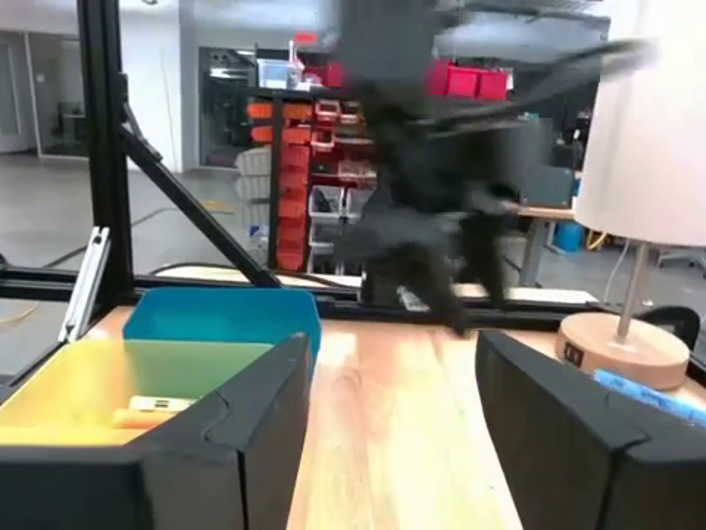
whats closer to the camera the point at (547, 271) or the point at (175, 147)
The point at (547, 271)
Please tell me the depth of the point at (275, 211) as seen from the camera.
Approximately 2.53 m
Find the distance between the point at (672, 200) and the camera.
Approximately 0.46 m
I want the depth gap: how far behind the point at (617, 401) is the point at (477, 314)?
Approximately 0.59 m
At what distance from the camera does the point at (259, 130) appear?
Approximately 2.56 m
